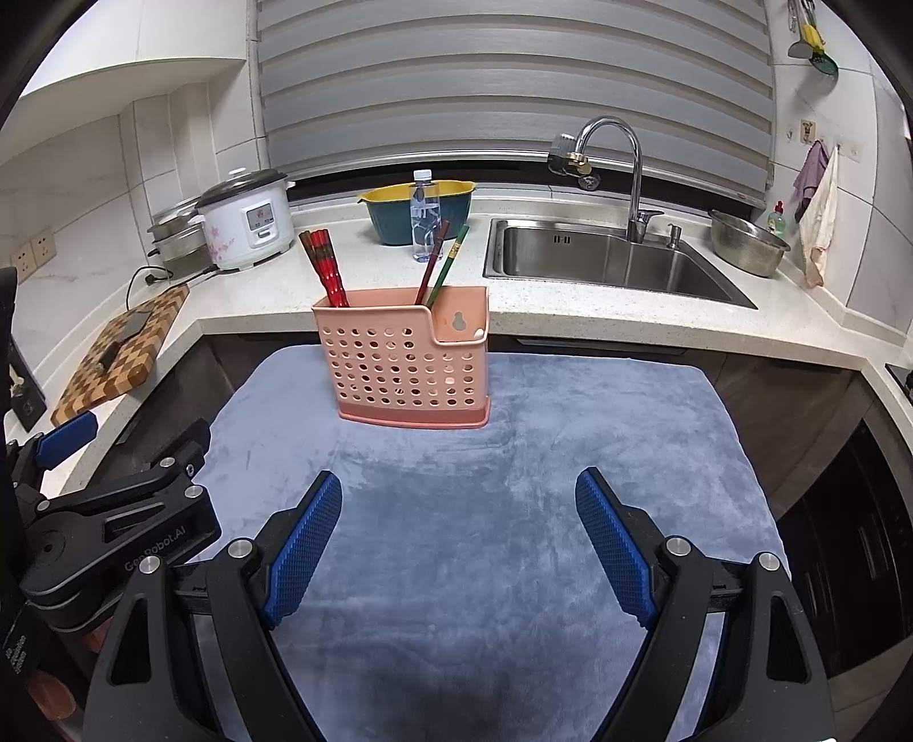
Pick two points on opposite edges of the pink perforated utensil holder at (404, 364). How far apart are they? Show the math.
Real size ≈ 15.6 cm
Edge pixels: (400, 288), (402, 426)
Size in the image = √((402 − 400)² + (426 − 288)²) = 138 px
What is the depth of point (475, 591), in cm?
24.8
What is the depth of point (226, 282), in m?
0.686
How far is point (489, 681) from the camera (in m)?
0.187
